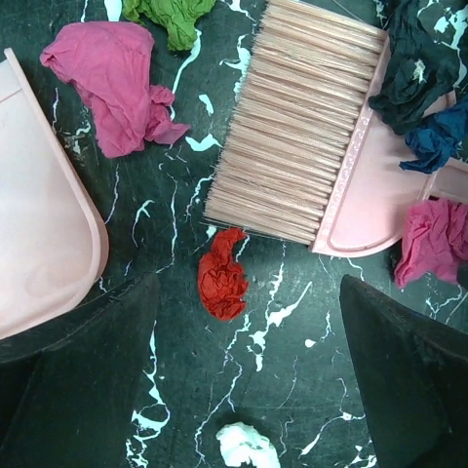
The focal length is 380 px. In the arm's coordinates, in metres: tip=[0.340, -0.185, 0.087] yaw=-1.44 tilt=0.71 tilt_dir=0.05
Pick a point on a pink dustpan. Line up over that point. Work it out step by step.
Pink dustpan: pixel (7, 215)
Going straight down, the gripper lands at: (241, 248)
Gap right in the picture ≈ -0.128 m
Gap up in the picture ≈ 0.019 m
Picture right, in the arm's axes = (cos(yaw), sin(yaw)) = (cos(-1.44), sin(-1.44)) = (0.130, -0.991)
Picture up, in the arm's axes = (-sin(yaw), cos(yaw)) = (0.991, 0.130)
Move = gap right · picture right + gap up · picture up = -0.128 · (0.130, -0.991) + 0.019 · (0.991, 0.130) = (0.002, 0.129) m
New position = tip + move = (0.340, -0.185) + (0.002, 0.129) = (0.342, -0.056) m
Length of the move = √(0.002² + 0.129²) = 0.129 m
Lined up before the move (within 0.02 m)? 0.129 ≥ 0.02, so no
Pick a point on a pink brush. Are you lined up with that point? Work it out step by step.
Pink brush: pixel (309, 146)
Going straight down, the gripper lands at: (241, 248)
Gap right in the picture ≈ 0.036 m
Gap up in the picture ≈ 0.056 m
Picture right, in the arm's axes = (cos(yaw), sin(yaw)) = (cos(-1.44), sin(-1.44)) = (0.130, -0.991)
Picture up, in the arm's axes = (-sin(yaw), cos(yaw)) = (0.991, 0.130)
Move = gap right · picture right + gap up · picture up = 0.036 · (0.130, -0.991) + 0.056 · (0.991, 0.130) = (0.060, -0.028) m
New position = tip + move = (0.340, -0.185) + (0.060, -0.028) = (0.400, -0.213) m
Length of the move = √(0.060² + (-0.028)²) = 0.066 m
Lined up (within 0.02 m)? 0.066 ≥ 0.02, so no
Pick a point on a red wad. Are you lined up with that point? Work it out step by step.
Red wad: pixel (223, 274)
Going straight down, the gripper lands at: (241, 248)
Gap right in the picture ≈ -0.010 m
Gap up in the picture ≈ -0.012 m
Picture right, in the arm's axes = (cos(yaw), sin(yaw)) = (cos(-1.44), sin(-1.44)) = (0.130, -0.991)
Picture up, in the arm's axes = (-sin(yaw), cos(yaw)) = (0.991, 0.130)
Move = gap right · picture right + gap up · picture up = -0.010 · (0.130, -0.991) + (-0.012) · (0.991, 0.130) = (-0.013, 0.008) m
New position = tip + move = (0.340, -0.185) + (-0.013, 0.008) = (0.327, -0.177) m
Length of the move = √((-0.013)² + 0.008²) = 0.015 m
Lined up (within 0.02 m)? 0.015 < 0.02, so yes
